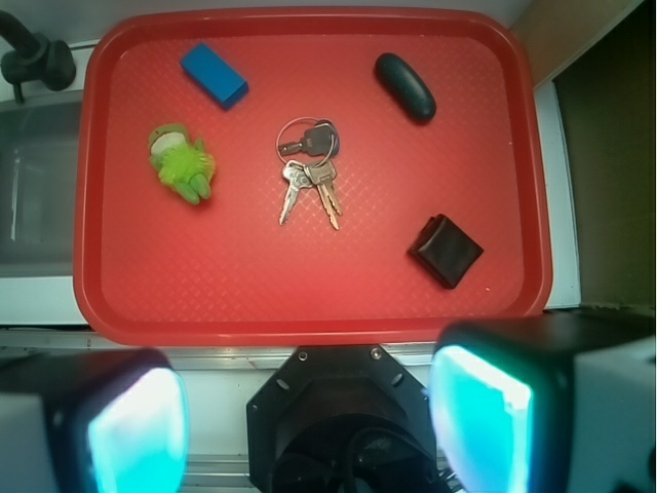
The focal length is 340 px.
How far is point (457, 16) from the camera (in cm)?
30.6
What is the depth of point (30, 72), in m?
0.290
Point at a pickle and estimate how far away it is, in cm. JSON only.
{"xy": [406, 88], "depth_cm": 29.8}
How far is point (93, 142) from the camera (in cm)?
29.5
